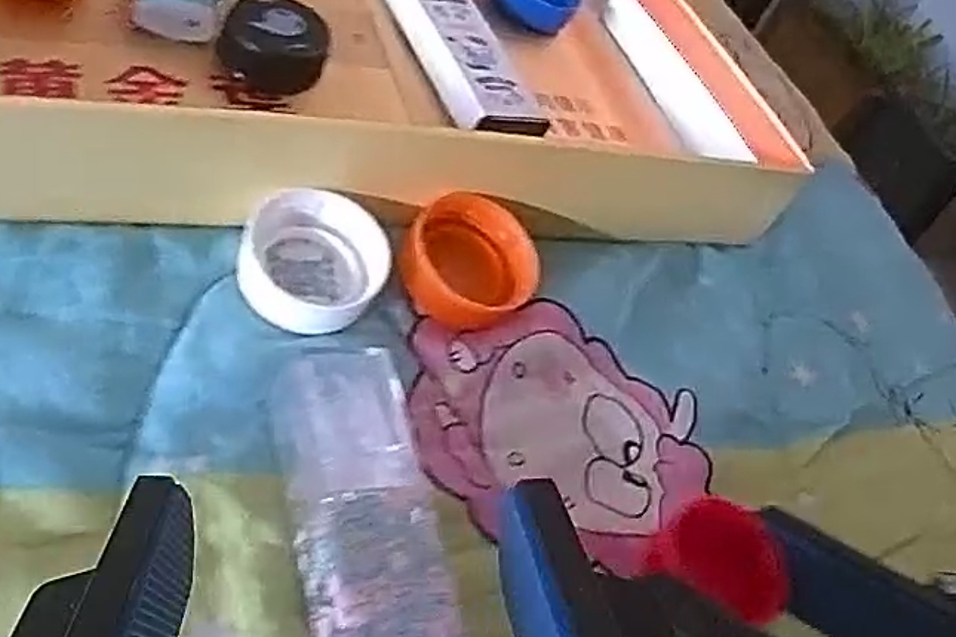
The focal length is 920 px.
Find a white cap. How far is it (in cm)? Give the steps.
Location: (314, 261)
Edges: (245, 229), (378, 296)
Size in the image = √((378 - 245)² + (296 - 229)²) = 149 px
Actual size ≈ 3.1 cm
Distance = focal length × actual size / size in the image = 920 × 3.1 / 149 = 19.1 cm
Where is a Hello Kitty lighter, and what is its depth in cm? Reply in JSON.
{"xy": [463, 43], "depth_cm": 26.5}
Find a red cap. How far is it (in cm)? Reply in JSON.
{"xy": [727, 554], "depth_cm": 16.1}
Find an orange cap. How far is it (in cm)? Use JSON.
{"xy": [470, 258], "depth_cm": 21.6}
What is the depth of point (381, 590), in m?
0.140
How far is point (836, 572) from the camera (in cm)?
15.4
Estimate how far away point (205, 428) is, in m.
0.168
